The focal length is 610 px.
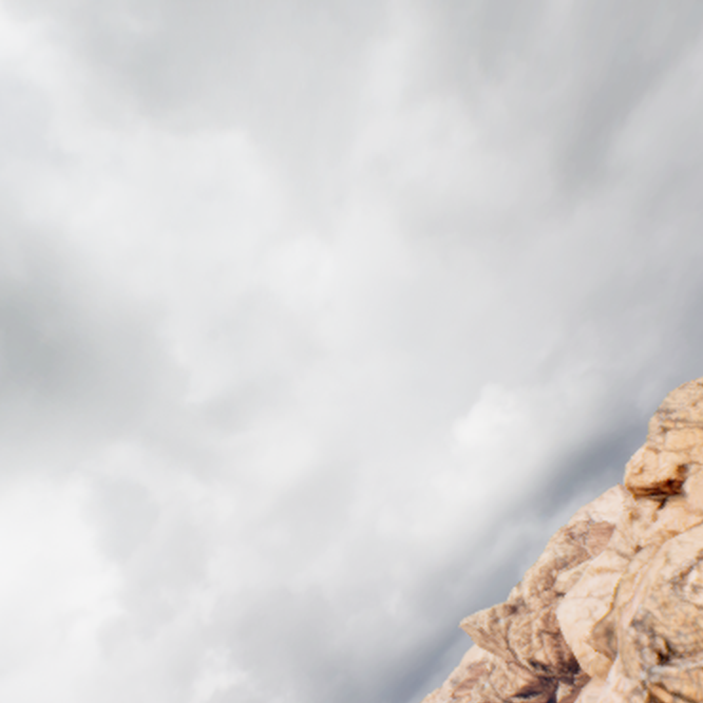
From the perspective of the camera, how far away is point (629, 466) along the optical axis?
73.6 meters

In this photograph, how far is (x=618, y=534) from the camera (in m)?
77.6

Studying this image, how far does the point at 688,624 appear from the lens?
1832 inches

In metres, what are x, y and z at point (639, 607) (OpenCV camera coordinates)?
(22.47, 20.85, 49.86)

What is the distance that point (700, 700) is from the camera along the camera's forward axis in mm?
44278

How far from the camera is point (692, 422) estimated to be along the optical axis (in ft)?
232

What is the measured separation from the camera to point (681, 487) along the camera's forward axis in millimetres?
68817

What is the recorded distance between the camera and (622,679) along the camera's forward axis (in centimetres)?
5026

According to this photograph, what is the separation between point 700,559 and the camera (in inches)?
1912

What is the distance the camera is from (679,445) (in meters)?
70.2
